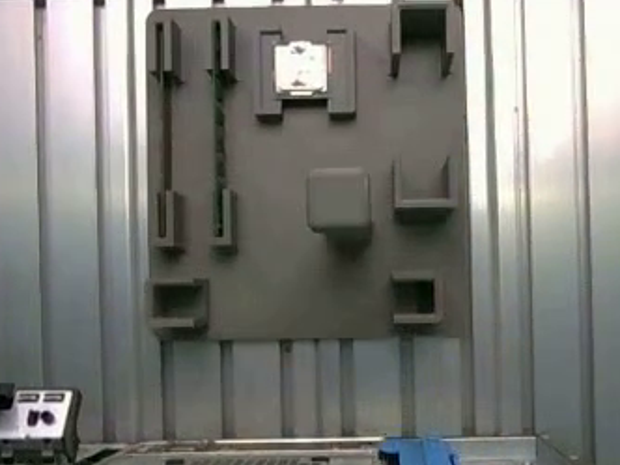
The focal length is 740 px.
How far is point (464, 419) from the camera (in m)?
0.49
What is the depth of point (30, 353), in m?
0.49
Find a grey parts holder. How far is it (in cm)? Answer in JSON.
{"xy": [309, 219], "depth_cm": 34.4}
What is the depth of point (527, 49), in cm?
49.0
